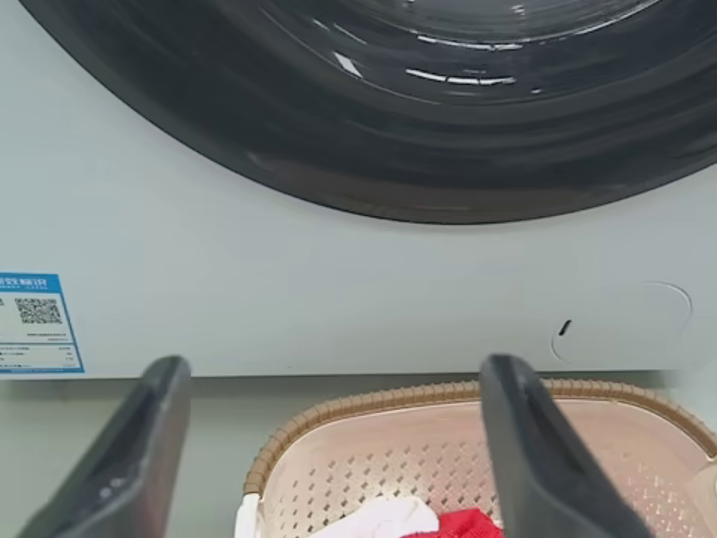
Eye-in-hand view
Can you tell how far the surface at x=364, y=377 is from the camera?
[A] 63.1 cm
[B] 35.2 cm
[A] 63.1 cm
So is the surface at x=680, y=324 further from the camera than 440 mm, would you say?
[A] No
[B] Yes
[B] Yes
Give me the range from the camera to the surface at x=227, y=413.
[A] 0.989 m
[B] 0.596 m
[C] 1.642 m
[B] 0.596 m
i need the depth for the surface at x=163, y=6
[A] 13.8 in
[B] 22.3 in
[A] 13.8 in
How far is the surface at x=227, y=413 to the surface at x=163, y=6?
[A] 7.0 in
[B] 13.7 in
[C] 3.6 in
[B] 13.7 in
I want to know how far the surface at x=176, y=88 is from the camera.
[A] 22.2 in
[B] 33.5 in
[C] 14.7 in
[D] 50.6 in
[C] 14.7 in
